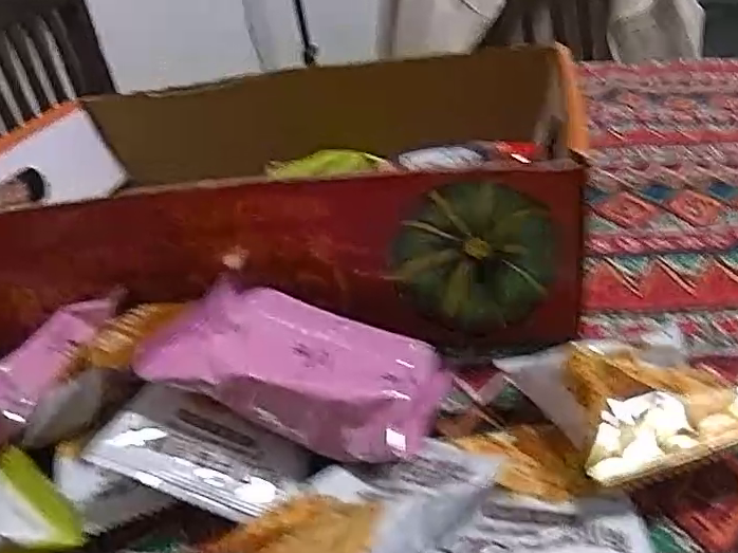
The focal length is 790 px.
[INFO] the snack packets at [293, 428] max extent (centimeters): 8.6
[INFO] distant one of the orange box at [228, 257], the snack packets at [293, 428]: orange box
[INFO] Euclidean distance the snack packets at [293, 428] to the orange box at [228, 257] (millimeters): 87
